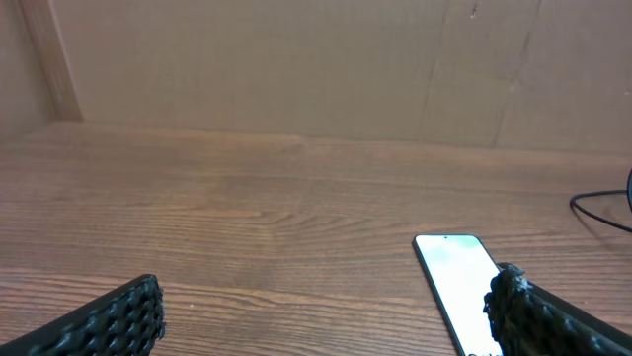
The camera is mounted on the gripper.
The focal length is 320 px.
Prompt: How much space is there between your fingertips and the phone at (459,266)? (Unit: cm) Reply in plain English.
Response: The phone at (459,266) lies roughly 27.9 cm from the fingertips.

